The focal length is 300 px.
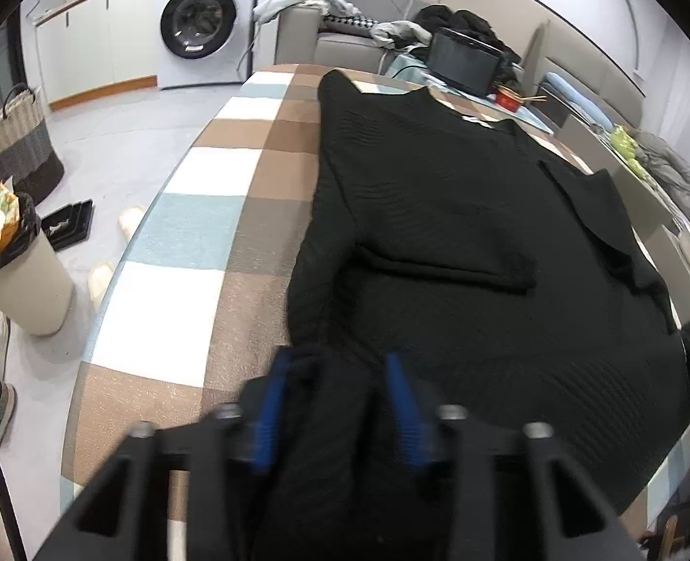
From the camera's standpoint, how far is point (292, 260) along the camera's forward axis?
17.7cm

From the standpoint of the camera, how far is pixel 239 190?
0.666ft

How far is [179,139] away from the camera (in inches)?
42.19

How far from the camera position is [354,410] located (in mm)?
115

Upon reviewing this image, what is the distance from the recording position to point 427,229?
0.631 feet

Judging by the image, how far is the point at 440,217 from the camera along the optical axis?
204 mm

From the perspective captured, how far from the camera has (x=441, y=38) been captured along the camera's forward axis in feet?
2.545

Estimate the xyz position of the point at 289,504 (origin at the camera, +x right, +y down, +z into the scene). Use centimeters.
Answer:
(-2.0, 8.5, 8.8)

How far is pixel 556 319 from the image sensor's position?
0.562ft

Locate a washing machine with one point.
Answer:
[199, 30]

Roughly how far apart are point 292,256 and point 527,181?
28.8cm

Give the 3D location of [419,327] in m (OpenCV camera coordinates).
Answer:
(0.039, 0.024, 0.150)

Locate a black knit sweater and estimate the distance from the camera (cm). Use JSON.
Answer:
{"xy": [469, 227], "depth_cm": 20.5}

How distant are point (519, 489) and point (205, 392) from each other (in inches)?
5.14

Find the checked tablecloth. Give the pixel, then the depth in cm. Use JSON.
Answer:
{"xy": [194, 227], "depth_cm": 17.6}

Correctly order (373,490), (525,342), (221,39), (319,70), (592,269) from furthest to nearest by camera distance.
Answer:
(221,39) → (319,70) → (592,269) → (525,342) → (373,490)

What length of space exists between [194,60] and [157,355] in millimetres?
1979

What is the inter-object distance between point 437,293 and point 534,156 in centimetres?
35.4

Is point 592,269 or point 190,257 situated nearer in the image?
point 190,257

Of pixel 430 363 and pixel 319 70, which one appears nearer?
pixel 430 363

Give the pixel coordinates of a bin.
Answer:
[16, 275]
